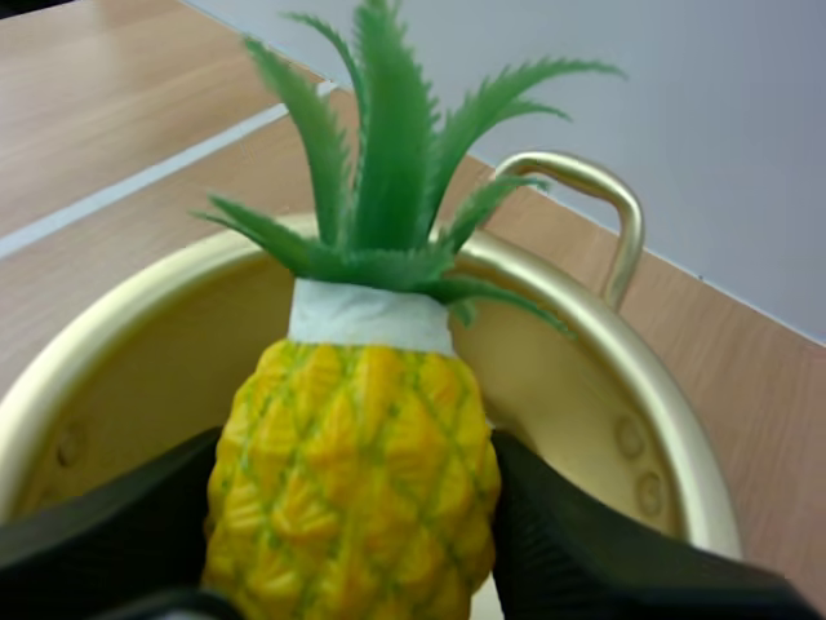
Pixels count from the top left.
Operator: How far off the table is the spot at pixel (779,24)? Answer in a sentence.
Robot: The spot at pixel (779,24) is 114 millimetres above the table.
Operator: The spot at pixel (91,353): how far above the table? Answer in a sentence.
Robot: Relative to the table, the height of the spot at pixel (91,353) is 71 millimetres.
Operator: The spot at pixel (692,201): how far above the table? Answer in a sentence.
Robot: Relative to the table, the height of the spot at pixel (692,201) is 37 millimetres.
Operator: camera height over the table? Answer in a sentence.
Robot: The lens's height over the table is 178 millimetres.
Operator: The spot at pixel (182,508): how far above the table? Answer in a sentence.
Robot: Measured up from the table, the spot at pixel (182,508) is at 79 millimetres.
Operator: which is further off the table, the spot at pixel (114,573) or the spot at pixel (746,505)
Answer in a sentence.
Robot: The one that's higher is the spot at pixel (114,573).
